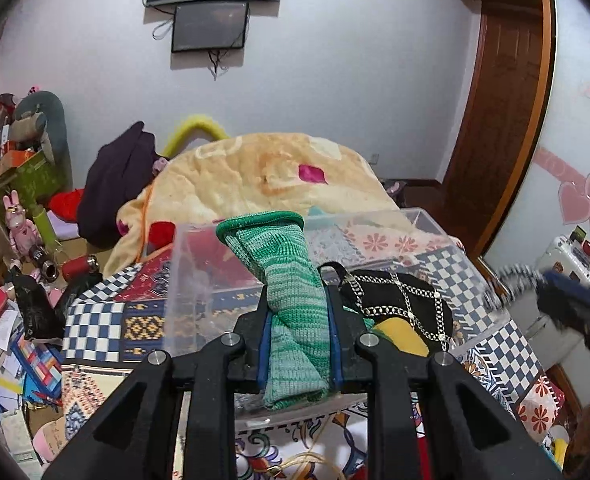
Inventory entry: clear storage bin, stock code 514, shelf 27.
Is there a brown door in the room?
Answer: Yes, there is a brown door at the right side of the room.
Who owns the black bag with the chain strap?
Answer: The photo can't tell us who owns the bag.
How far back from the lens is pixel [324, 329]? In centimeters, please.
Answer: About 8.8 centimetres.
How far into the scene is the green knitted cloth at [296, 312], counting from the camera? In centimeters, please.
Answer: About 9.2 centimetres.
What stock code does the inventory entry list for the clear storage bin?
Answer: The stock code listed is 514.
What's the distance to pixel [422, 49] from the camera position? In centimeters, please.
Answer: About 123.0 centimetres.
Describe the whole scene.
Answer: A black gripper holds a green knitted item over a clear plastic bin in a cluttered bedroom. The bin sits on a patterned cover, with a black chain-strap bag inside it and a yellowish blanket behind. Piles of assorted belongings fill the left side, and a brown door stands at the back right.
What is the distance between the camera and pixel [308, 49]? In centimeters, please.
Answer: About 112.2 centimetres.
